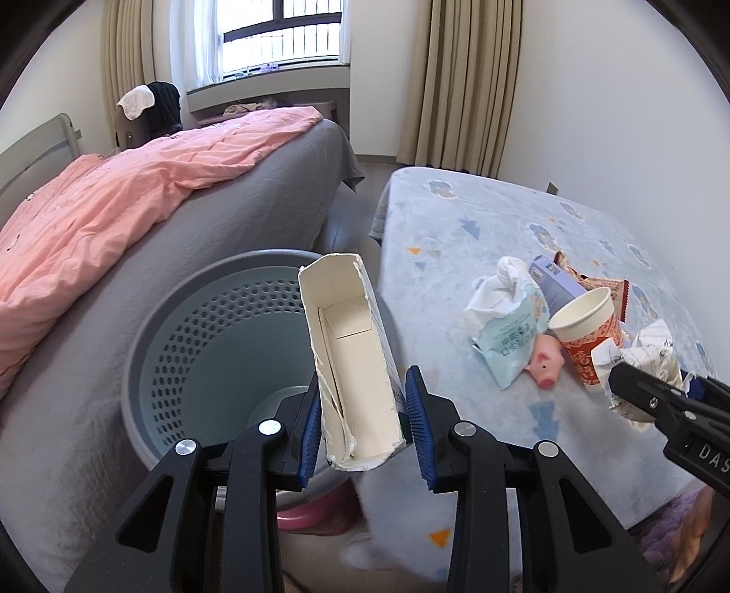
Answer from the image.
The spot at pixel (410, 78) lies at roughly 1270 mm from the camera.
Between the spot at pixel (530, 386) and the spot at pixel (223, 384), the one that comes first in depth is the spot at pixel (530, 386).
The spot at pixel (504, 438) sits 184 mm from the camera.
The distance from the spot at pixel (223, 384) to the spot at pixel (530, 386) is 376 mm.
The camera is separated from the spot at pixel (397, 265) by 320 mm.
The estimated depth of the spot at pixel (367, 105) from the camera is 1516 mm.
From the spot at pixel (410, 78) to the spot at pixel (504, 438) it is 1886 mm.
